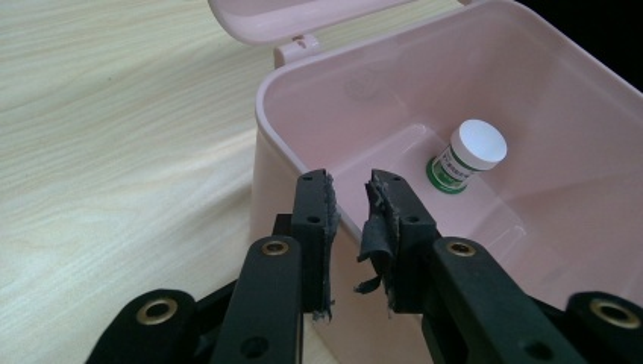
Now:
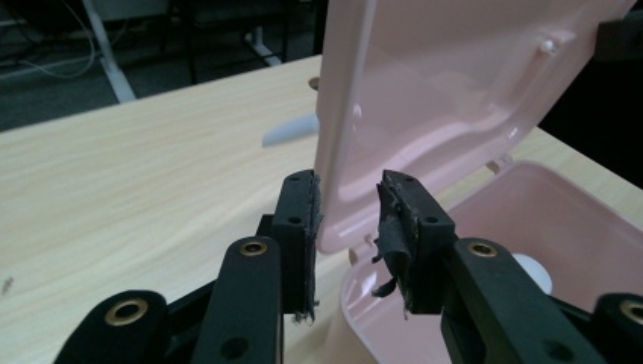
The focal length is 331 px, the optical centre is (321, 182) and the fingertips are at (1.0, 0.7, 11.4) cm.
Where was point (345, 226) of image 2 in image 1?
[261, 20]
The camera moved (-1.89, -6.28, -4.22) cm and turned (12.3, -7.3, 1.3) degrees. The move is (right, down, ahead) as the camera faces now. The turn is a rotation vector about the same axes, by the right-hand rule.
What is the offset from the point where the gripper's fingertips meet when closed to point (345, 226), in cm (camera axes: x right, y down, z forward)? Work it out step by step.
Same point in image 1: (261, 20)
Lens distortion: small
Corrected for the turn = (261, 20) rotated by (-12.3, 7.3, -1.3) degrees = (304, 103)
Disparity in y = 103 - 226 = -123 px
Pixels from centre = 103 - 182 = -79 px
Depth = (focal length · move down - pixels from centre · move ahead) / disparity = (331 · (-6.28) - (-79) · (-4.22)) / (-123) = (-2078.68 - 333.38) / (-123) = -2412.06 / (-123) = 19.6 cm
Right of the camera = (x - centre x) · depth / focal length = (345 - 321) · 19.6 / 331 = 1.4 cm
Down from the camera = (y - centre y) · depth / focal length = (226 - 182) · 19.6 / 331 = 2.6 cm
Offset = (right, down, depth) - fingertips = (1.4, 2.6, 19.6) - (1.0, 0.7, 11.4) = (0.4, 1.9, 8.2) cm
Between the fingers? no
